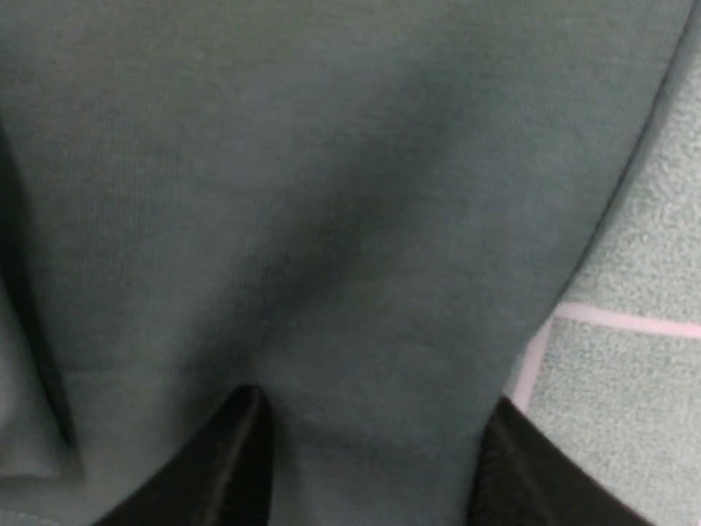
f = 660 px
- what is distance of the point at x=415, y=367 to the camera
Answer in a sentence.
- The point at x=415, y=367 sits 109 millimeters from the camera.
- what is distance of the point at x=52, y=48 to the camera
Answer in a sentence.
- The point at x=52, y=48 sits 94 millimeters from the camera.
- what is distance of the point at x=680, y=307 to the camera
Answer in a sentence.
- The point at x=680, y=307 sits 110 millimeters from the camera.
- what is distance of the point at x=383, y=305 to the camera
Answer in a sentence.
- The point at x=383, y=305 sits 108 millimeters from the camera.
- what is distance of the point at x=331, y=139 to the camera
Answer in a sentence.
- The point at x=331, y=139 sits 99 millimeters from the camera.
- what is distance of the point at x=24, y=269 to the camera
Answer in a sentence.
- The point at x=24, y=269 sits 109 millimeters from the camera.
